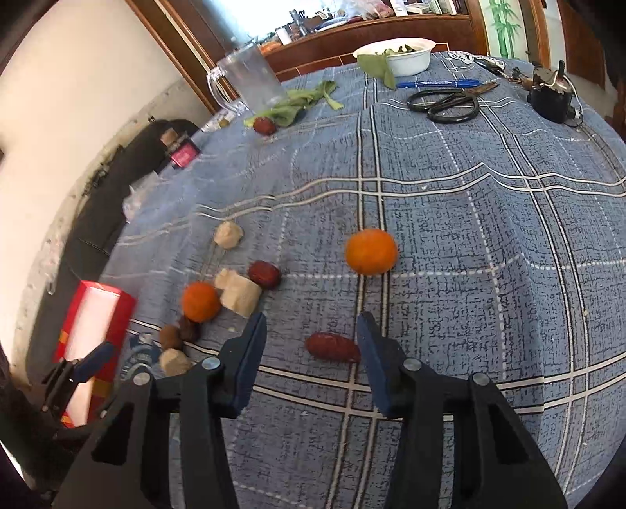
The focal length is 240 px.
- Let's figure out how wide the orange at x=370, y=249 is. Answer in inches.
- around 1.2 in
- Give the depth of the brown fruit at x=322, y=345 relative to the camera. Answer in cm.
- around 12.8 cm
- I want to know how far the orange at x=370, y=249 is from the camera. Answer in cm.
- around 13.2 cm
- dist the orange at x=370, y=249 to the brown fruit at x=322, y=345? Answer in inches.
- around 2.3 in
